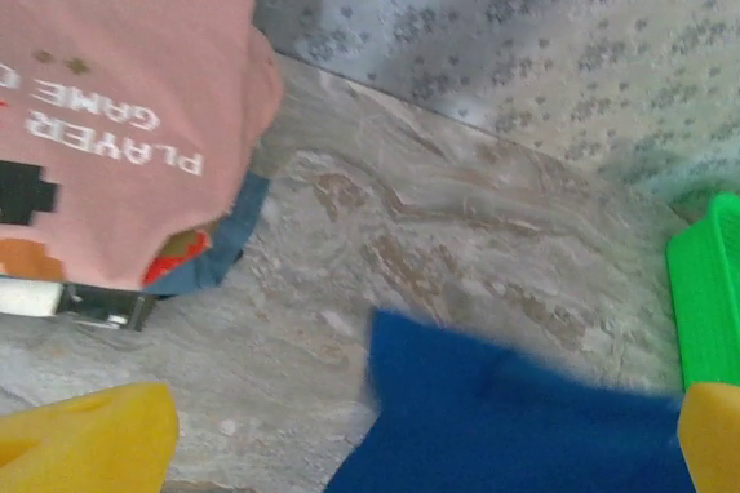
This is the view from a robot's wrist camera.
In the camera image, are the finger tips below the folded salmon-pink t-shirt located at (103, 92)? Yes.
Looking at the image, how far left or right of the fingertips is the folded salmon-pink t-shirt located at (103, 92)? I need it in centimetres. Probably 16.6 cm to the left.
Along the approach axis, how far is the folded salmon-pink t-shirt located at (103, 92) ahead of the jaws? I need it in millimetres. Around 191 mm to go.
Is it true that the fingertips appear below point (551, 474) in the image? No.
